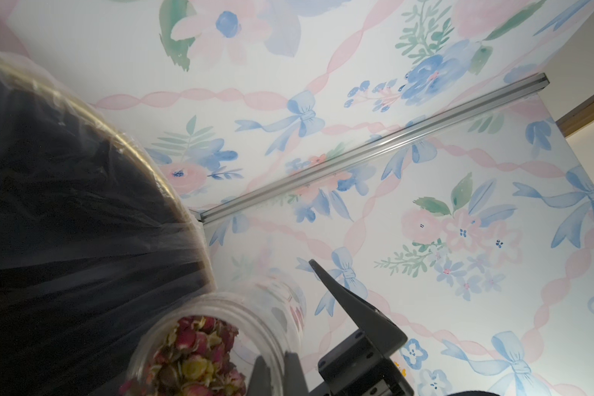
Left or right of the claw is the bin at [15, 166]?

Left.

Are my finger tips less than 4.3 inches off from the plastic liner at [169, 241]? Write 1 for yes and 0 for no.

0

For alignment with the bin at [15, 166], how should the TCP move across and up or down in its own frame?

Left 0.154 metres, up 0.047 metres.

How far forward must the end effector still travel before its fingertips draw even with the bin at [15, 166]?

0.086 metres.

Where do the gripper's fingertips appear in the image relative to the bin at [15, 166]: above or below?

Below.

